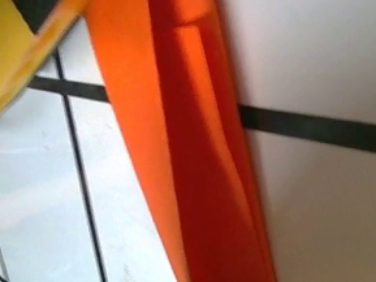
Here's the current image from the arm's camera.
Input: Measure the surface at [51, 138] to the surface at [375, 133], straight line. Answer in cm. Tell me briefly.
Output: About 10.4 centimetres.
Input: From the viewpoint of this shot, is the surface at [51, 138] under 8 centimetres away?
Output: No
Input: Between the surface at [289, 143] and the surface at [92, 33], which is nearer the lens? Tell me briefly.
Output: The surface at [289, 143], it seems.
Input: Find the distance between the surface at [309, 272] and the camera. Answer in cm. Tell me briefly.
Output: Somewhere near 8.2 centimetres.
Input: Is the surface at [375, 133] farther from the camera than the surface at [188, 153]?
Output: No
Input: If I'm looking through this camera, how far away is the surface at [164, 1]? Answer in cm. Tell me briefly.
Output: Looks like 8.3 centimetres.
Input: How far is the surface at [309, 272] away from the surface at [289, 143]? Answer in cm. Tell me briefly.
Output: My estimate is 2.2 centimetres.
